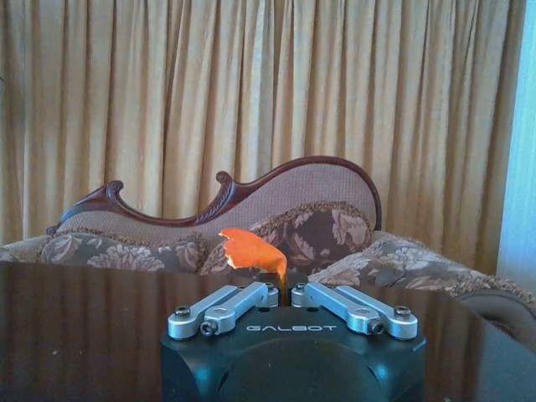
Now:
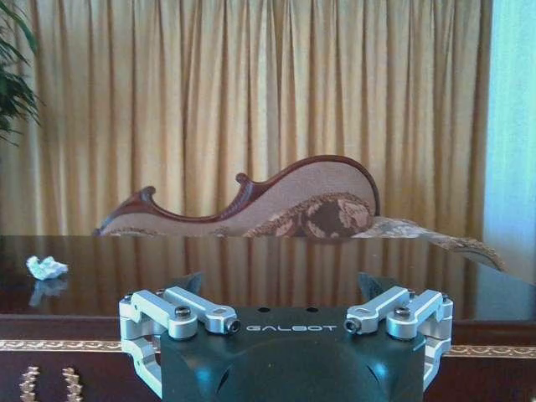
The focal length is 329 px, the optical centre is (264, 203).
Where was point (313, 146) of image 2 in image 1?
[310, 146]
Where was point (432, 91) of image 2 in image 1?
[448, 91]
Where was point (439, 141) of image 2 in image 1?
[452, 148]
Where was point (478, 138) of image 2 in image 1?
[497, 147]
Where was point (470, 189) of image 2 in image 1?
[484, 204]
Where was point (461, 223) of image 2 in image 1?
[471, 241]
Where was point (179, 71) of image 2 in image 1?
[164, 52]
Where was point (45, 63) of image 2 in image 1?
[12, 33]
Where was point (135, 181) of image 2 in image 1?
[108, 172]
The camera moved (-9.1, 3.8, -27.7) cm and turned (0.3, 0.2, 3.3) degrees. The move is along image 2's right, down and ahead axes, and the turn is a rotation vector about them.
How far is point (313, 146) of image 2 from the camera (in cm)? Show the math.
Same point in image 1: (310, 146)
Lens distortion: small
With the camera's turn undone = (310, 146) rotated by (-0.3, -0.2, -3.3) degrees = (305, 145)
Disparity in x = 305 − 313 = -8 px, too small to triangulate
Depth ≈ 248.5 cm
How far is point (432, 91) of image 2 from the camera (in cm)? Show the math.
Same point in image 1: (448, 91)
Lens distortion: small
With the camera's turn undone = (448, 91) rotated by (-0.3, -0.2, -3.3) degrees = (439, 83)
Disparity in y = 83 − 91 = -8 px, too small to triangulate
Depth ≈ 241.4 cm
